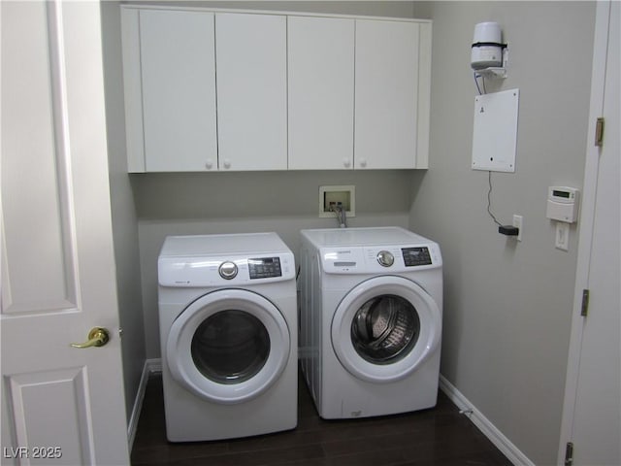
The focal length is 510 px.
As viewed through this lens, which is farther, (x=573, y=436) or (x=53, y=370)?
(x=573, y=436)

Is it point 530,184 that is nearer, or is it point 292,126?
point 530,184

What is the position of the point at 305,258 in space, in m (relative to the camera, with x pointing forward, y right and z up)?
(2.85, -0.03, -0.15)

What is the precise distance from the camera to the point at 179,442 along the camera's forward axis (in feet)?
7.99

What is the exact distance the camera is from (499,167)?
2295 mm

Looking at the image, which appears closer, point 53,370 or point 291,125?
point 53,370

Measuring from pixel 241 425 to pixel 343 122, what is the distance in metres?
1.69

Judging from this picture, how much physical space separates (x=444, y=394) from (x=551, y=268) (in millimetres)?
1193

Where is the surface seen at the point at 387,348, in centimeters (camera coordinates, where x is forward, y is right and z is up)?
(266, 41, -61)

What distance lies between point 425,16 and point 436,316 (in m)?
1.74

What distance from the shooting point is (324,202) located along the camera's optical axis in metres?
3.22

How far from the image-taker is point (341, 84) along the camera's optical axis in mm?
2809

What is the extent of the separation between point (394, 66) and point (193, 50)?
1.11 m

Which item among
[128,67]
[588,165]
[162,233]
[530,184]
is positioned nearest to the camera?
[588,165]

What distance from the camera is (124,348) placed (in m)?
2.37

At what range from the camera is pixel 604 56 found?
1.69 meters

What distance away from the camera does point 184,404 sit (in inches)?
93.7

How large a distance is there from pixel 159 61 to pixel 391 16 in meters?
1.47

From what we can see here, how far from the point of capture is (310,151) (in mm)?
2842

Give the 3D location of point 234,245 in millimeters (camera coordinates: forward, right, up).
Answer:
(2607, -393, -63)

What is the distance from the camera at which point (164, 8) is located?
2.54m

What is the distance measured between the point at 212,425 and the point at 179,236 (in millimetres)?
1067

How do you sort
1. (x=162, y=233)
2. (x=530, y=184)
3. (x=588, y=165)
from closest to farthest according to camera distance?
1. (x=588, y=165)
2. (x=530, y=184)
3. (x=162, y=233)
